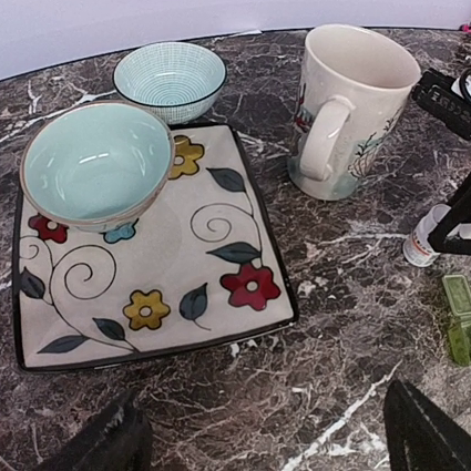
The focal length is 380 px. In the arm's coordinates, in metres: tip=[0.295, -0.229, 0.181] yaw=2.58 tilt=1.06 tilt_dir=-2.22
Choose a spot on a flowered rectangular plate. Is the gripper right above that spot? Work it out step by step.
Flowered rectangular plate: at (188, 277)
Where the gripper would land: (230, 433)
Offset right in the image ≈ -0.034 m
Offset up in the image ≈ 0.113 m
Image right, in the arm's axes = (cos(yaw), sin(yaw)) = (cos(2.58), sin(2.58)) = (-0.846, 0.533)
Image up, in the arm's axes = (-sin(yaw), cos(yaw)) = (-0.533, -0.846)
Move = offset right · image right + offset up · image up = -0.034 · (-0.846, 0.533) + 0.113 · (-0.533, -0.846) = (-0.031, -0.114) m
Target = tip + move = (0.295, -0.229) + (-0.031, -0.114) = (0.264, -0.343) m
Distance to move = √((-0.031)² + (-0.114)²) = 0.118 m
Lined up (within 0.02 m)? 0.118 ≥ 0.02, so no
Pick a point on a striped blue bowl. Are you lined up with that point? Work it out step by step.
Striped blue bowl: at (172, 78)
Where the gripper would land: (230, 433)
Offset right in the image ≈ -0.076 m
Offset up in the image ≈ 0.326 m
Image right, in the arm's axes = (cos(yaw), sin(yaw)) = (cos(2.58), sin(2.58)) = (-0.846, 0.533)
Image up, in the arm's axes = (-sin(yaw), cos(yaw)) = (-0.533, -0.846)
Move = offset right · image right + offset up · image up = -0.076 · (-0.846, 0.533) + 0.326 · (-0.533, -0.846) = (-0.109, -0.316) m
Target = tip + move = (0.295, -0.229) + (-0.109, -0.316) = (0.186, -0.545) m
Distance to move = √((-0.109)² + (-0.316)²) = 0.334 m
Lined up (within 0.02 m)? 0.334 ≥ 0.02, so no
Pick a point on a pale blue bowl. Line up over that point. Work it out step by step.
Pale blue bowl: at (95, 166)
Where the gripper would land: (230, 433)
Offset right in the image ≈ -0.121 m
Offset up in the image ≈ 0.192 m
Image right, in the arm's axes = (cos(yaw), sin(yaw)) = (cos(2.58), sin(2.58)) = (-0.846, 0.533)
Image up, in the arm's axes = (-sin(yaw), cos(yaw)) = (-0.533, -0.846)
Move = offset right · image right + offset up · image up = -0.121 · (-0.846, 0.533) + 0.192 · (-0.533, -0.846) = (0.000, -0.227) m
Target = tip + move = (0.295, -0.229) + (0.000, -0.227) = (0.295, -0.456) m
Distance to move = √(0.000² + (-0.227)²) = 0.227 m
Lined up before the move (within 0.02 m)? 0.227 ≥ 0.02, so no
